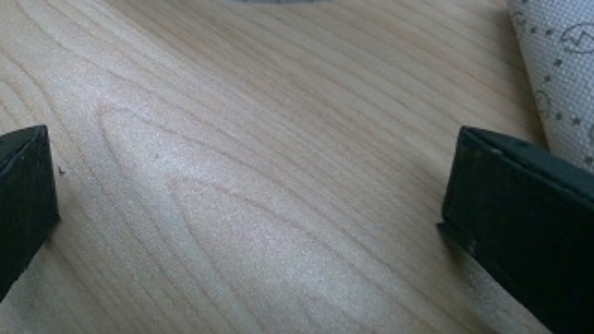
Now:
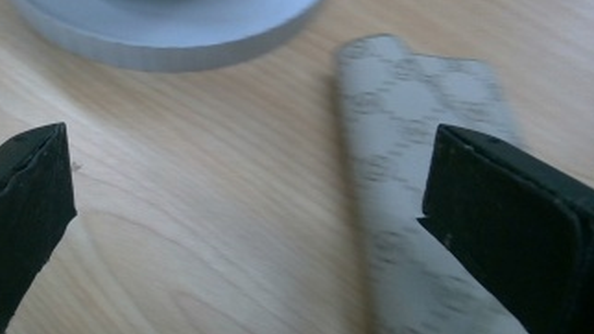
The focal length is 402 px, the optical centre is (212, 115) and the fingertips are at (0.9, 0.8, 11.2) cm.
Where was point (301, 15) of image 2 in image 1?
out of view
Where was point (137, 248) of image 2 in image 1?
[242, 229]
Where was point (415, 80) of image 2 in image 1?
out of view
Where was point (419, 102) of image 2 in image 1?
out of view
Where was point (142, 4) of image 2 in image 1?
out of view
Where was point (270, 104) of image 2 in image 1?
[413, 45]
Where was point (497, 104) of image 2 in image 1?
out of view
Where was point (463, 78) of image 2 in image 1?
out of view
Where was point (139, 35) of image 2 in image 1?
out of view
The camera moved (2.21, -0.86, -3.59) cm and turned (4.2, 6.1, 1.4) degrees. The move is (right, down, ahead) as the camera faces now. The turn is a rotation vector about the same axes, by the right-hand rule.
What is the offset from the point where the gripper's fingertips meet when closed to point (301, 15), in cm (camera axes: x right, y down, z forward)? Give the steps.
Match in image 1: out of view, so can't triangulate
Depth ≈ 17.1 cm
Right of the camera = (x - centre x) * depth / focal length = (301 - 212) * 17.1 / 402 = 3.8 cm
Down from the camera = (y - centre y) * depth / focal length = (15 - 115) * 17.1 / 402 = -4.3 cm
Offset = (right, down, depth) - fingertips = (3.8, -4.3, 17.1) - (0.9, 0.8, 11.2) = (2.9, -5.1, 5.9) cm
Would closing now pinch that exact spot? no
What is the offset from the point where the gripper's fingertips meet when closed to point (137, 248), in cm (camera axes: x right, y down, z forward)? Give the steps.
Match in image 1: (242, 229)
Lens distortion: small
With the camera's turn undone = (242, 229) rotated by (-4.2, -6.1, -1.4) degrees = (203, 261)
Shift in x = 203 - 137 = 66 px
Pixels from centre = 203 - 212 = -9 px
Depth = (focal length * move right - pixels from centre * move ahead) / shift = (402 * 2.21 - (-9) * (-3.59)) / 66 = (888.42 - 32.31) / 66 = 856.11 / 66 = 13.0 cm
Right of the camera = (x - centre x) * depth / focal length = (137 - 212) * 13.0 / 402 = -2.4 cm
Down from the camera = (y - centre y) * depth / focal length = (248 - 115) * 13.0 / 402 = 4.3 cm
Offset = (right, down, depth) - fingertips = (-2.4, 4.3, 13.0) - (0.9, 0.8, 11.2) = (-3.3, 3.5, 1.8) cm
Would closing now pinch that exact spot? no
